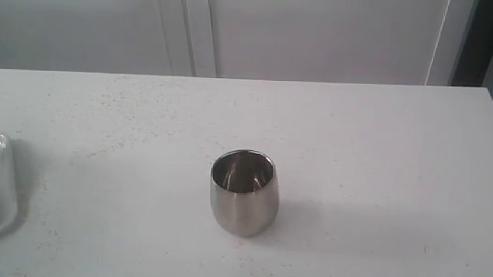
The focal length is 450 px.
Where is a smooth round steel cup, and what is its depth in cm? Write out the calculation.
Position in the image: (249, 217)
Endpoints: (244, 150), (244, 236)
Apparent size = 236 - 150 = 86 px
Real size ≈ 9.2 cm
Depth = focal length × real size / apparent size = 450 × 9.2 / 86 = 48.1 cm
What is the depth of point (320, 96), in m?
0.687
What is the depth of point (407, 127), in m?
0.629
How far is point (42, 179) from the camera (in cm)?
57.3
